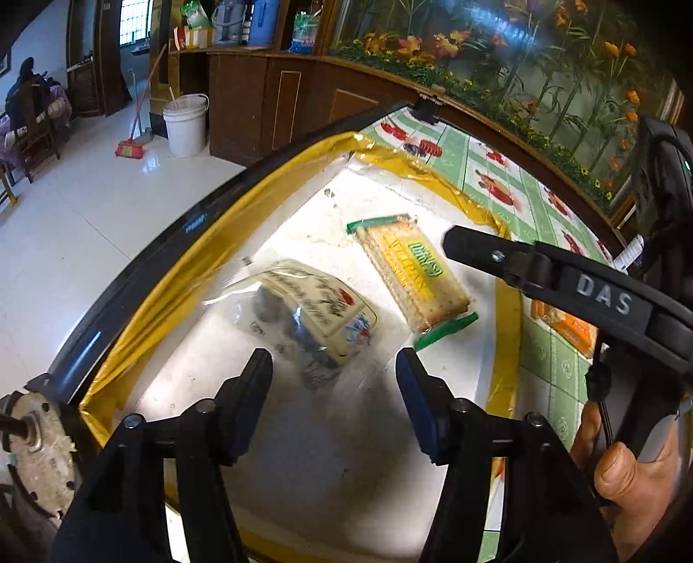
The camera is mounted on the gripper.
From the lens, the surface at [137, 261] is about 158 millimetres away.
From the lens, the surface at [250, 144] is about 1317 millimetres away.
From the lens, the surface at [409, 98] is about 961 millimetres away.
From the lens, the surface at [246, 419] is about 79 millimetres away.
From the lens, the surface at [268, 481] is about 100 millimetres away.
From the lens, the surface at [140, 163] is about 1336 millimetres away.
